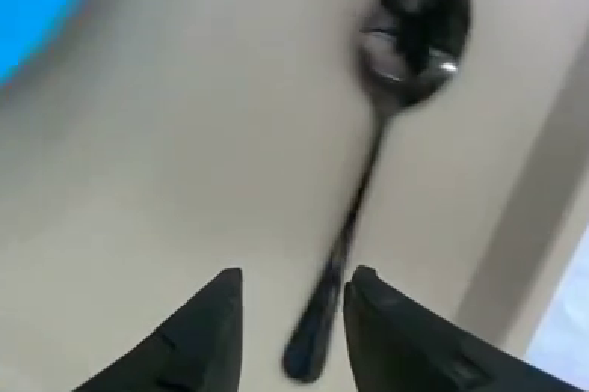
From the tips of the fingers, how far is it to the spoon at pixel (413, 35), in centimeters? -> 11.6
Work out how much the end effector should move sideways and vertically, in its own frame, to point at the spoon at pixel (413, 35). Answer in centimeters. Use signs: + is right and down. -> 4.5, -5.4
